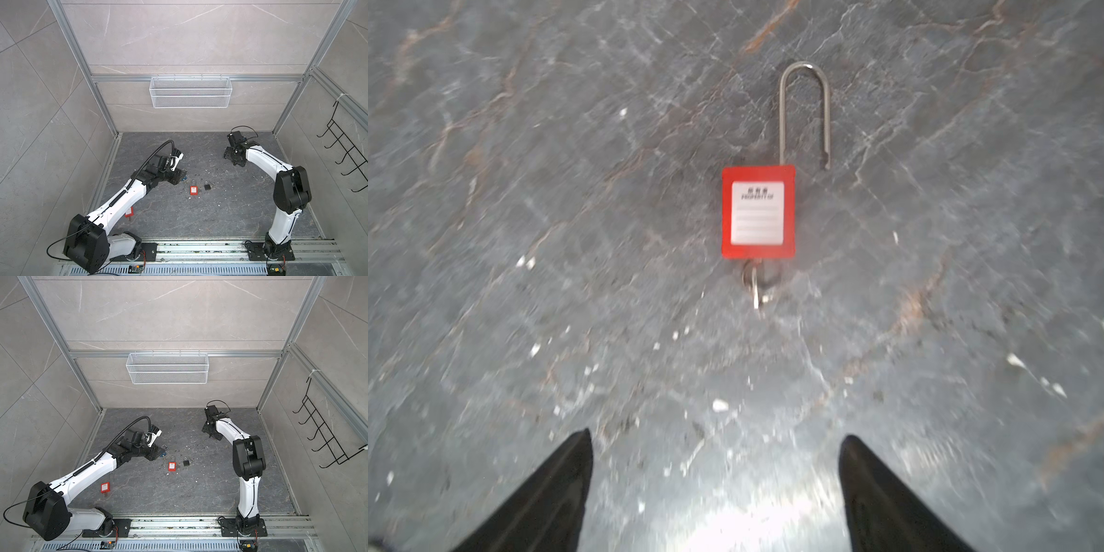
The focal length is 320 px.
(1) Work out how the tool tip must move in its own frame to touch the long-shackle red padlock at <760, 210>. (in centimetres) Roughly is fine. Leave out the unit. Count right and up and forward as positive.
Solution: 3, 3, 10
